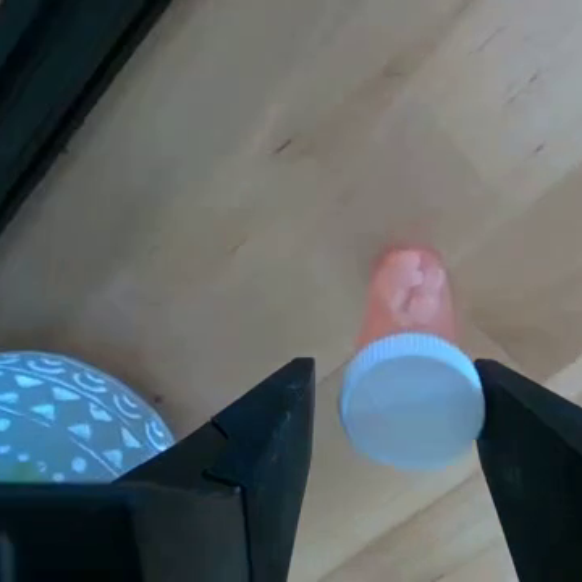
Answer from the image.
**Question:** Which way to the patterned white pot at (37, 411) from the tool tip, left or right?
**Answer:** left

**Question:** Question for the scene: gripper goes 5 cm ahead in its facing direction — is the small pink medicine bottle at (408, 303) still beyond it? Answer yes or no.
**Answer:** no

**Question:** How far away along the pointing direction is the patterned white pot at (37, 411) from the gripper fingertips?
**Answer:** 12 mm

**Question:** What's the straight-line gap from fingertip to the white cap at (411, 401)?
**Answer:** 18 mm

